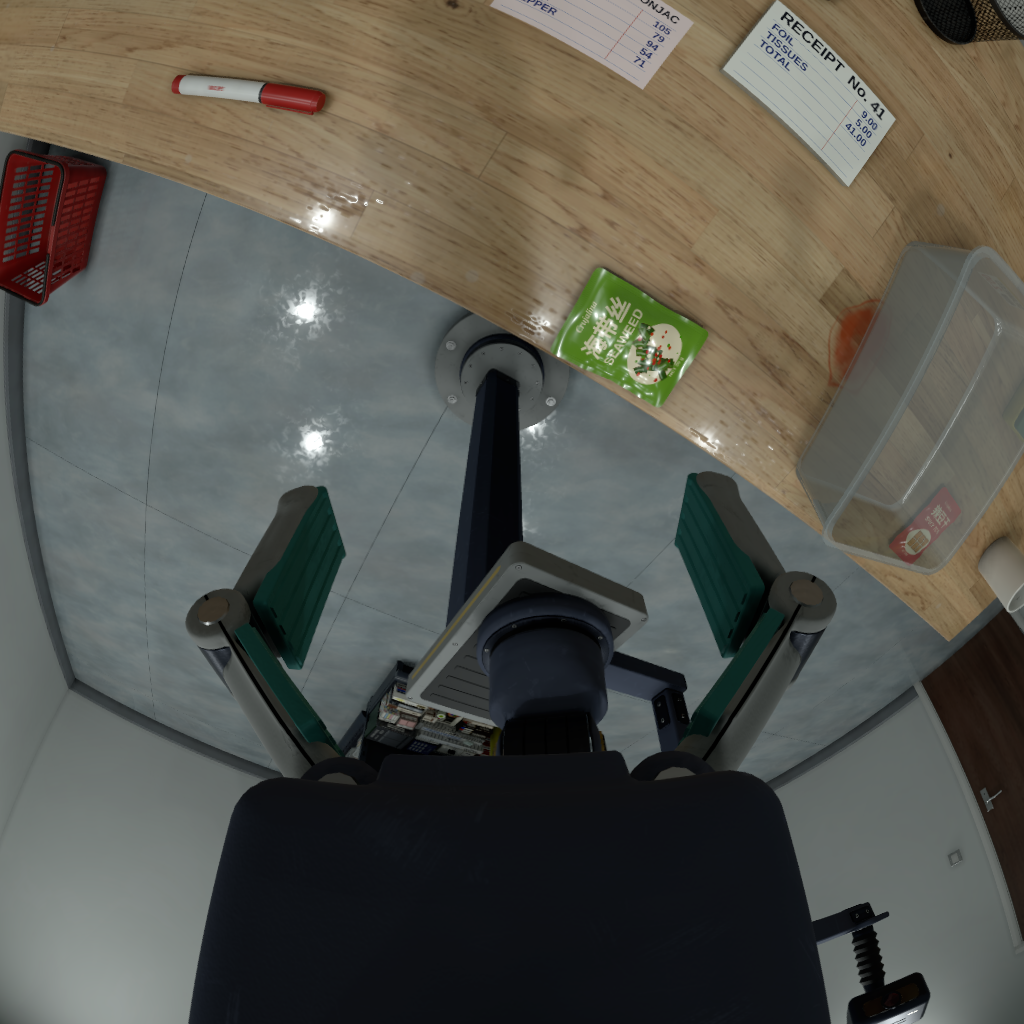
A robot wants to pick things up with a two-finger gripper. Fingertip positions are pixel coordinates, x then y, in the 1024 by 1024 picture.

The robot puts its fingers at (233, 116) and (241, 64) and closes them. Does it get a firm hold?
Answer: Yes

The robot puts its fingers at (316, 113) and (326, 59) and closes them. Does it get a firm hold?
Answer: No

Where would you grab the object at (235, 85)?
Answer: [[240, 113], [255, 69]]

